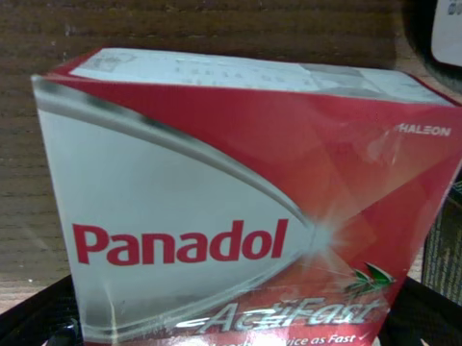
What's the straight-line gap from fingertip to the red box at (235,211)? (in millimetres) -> 48mm
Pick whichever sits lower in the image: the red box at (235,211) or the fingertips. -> the fingertips
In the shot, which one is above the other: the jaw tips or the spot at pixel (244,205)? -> the spot at pixel (244,205)
